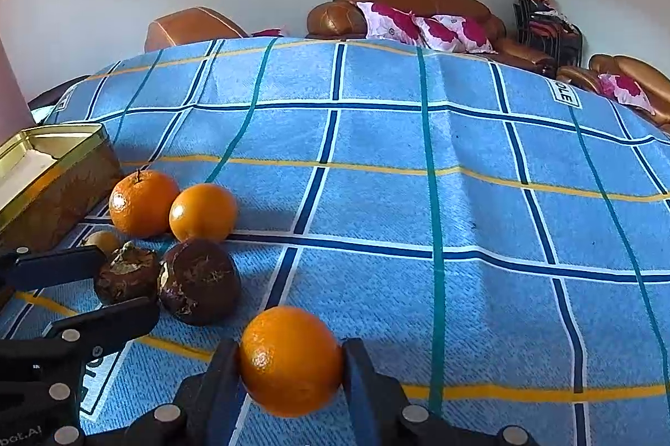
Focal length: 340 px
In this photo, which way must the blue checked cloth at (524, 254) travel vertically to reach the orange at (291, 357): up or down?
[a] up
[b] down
b
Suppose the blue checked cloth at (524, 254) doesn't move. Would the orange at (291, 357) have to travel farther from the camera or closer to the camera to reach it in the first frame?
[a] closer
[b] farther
b
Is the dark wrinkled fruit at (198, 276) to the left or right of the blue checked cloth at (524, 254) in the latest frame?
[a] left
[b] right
a
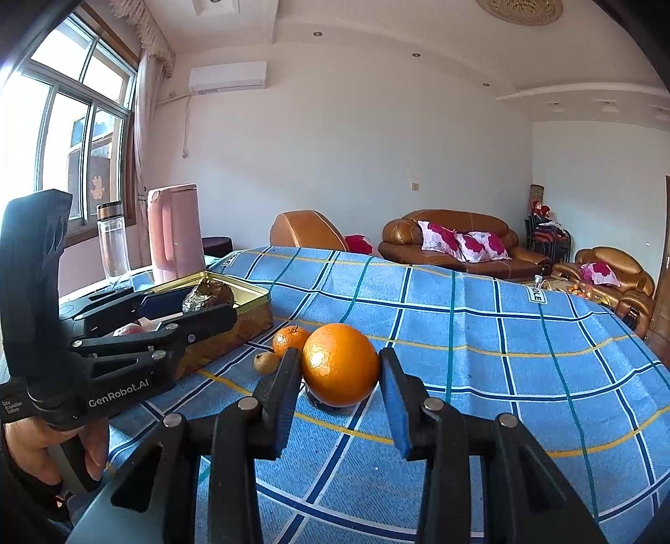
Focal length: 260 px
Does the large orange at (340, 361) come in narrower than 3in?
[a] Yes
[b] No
a
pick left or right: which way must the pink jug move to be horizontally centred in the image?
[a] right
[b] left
a
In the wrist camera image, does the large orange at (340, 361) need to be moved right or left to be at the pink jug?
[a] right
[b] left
b
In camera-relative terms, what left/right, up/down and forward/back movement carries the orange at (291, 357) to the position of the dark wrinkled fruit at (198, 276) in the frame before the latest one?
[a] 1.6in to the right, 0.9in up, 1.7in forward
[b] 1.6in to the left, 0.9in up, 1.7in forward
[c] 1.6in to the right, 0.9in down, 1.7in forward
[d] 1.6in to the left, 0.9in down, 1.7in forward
b
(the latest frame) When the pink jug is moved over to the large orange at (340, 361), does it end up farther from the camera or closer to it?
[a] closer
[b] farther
a
